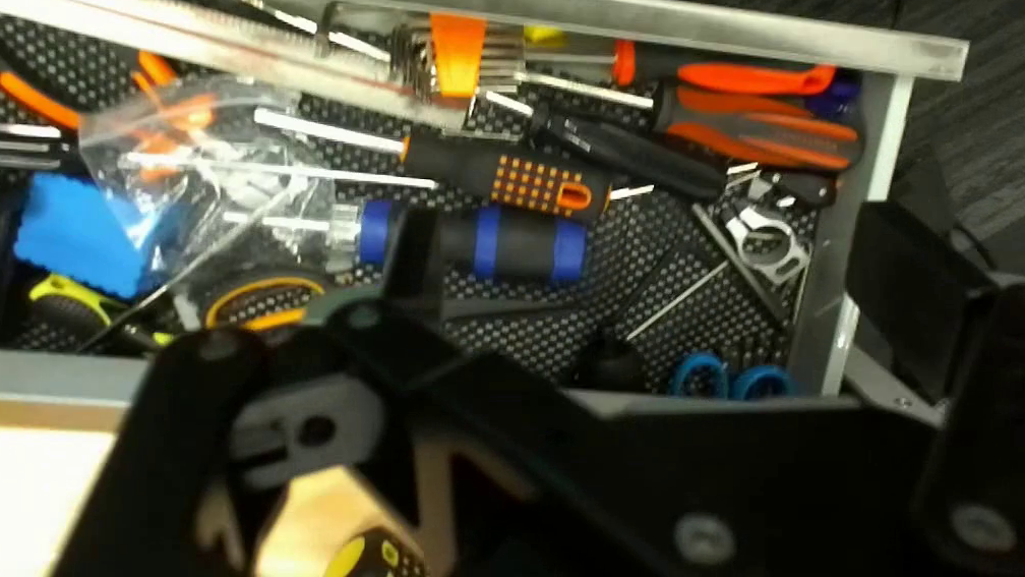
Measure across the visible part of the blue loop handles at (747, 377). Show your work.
Actual size: about 6.4 cm
Edge pixels: (673, 372), (790, 381)
Apparent size = sqrt((790 - 673)^2 + (381 - 372)^2) = 117 px
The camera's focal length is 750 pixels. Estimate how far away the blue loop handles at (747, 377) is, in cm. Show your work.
Depth = focal length * actual size / apparent size = 750 * 6.4 / 117 = 41.0 cm
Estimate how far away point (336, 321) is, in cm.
11.2
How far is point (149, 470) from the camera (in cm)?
8.1
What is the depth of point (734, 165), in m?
0.391
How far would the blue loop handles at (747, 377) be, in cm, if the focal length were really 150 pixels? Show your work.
Depth = focal length * actual size / apparent size = 150 * 6.4 / 117 = 8.2 cm
